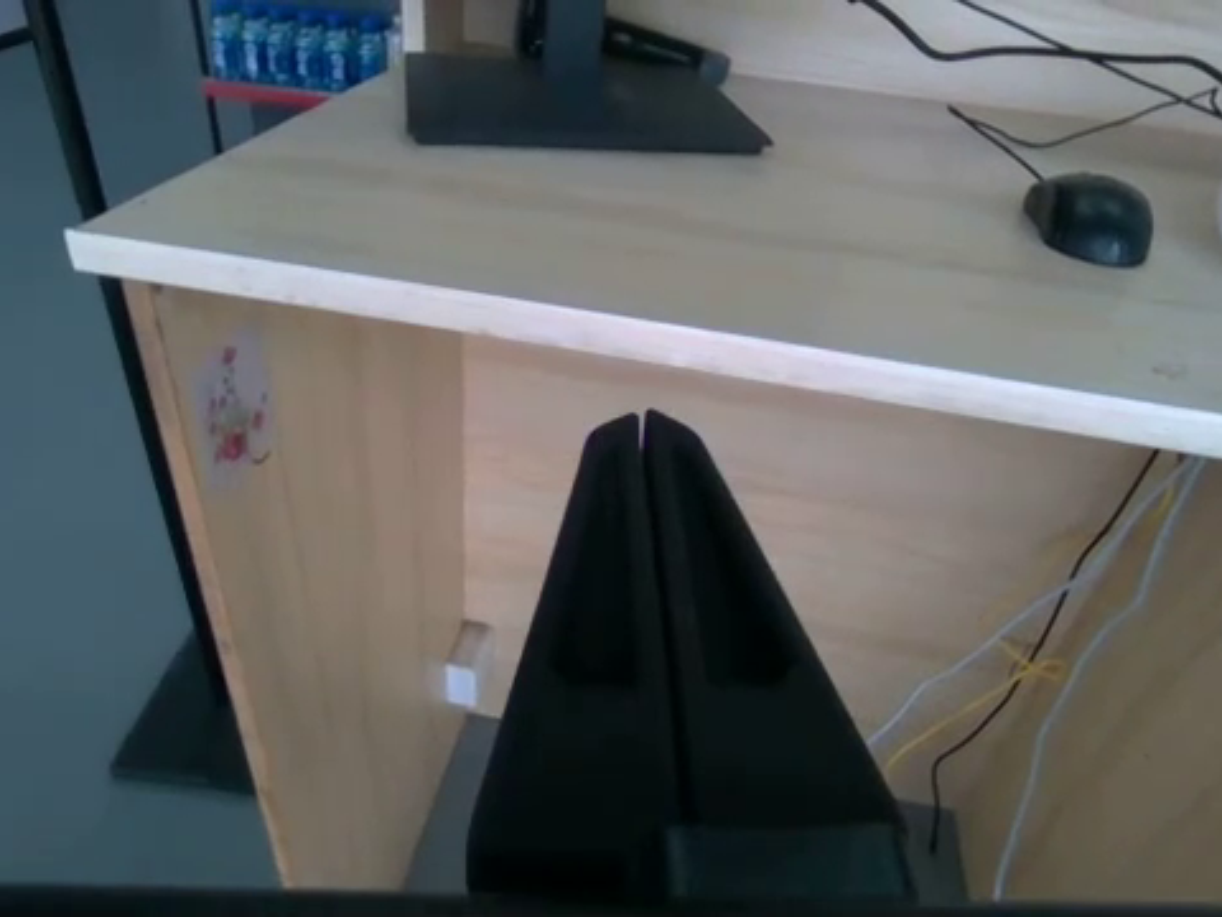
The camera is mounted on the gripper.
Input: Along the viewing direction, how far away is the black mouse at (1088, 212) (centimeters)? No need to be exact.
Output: Approximately 43 centimeters.
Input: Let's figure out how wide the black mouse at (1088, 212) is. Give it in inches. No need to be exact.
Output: About 3 inches across.
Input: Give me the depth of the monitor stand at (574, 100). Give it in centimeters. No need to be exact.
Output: I'd say 53 centimeters.
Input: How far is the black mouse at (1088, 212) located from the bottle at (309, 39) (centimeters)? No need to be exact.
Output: That's roughly 116 centimeters.
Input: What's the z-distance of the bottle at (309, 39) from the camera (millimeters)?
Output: It's about 1230 millimeters away.
